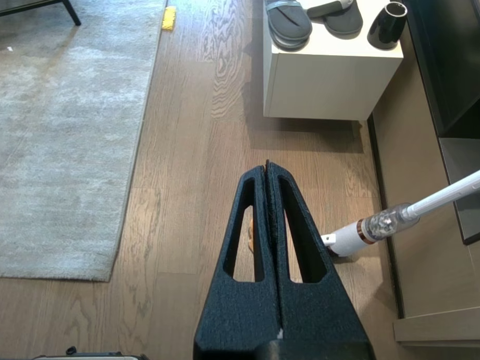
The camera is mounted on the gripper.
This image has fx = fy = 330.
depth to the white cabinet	41.1 in
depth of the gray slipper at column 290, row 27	37.4 in
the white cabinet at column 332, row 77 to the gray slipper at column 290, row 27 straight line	8.1 in
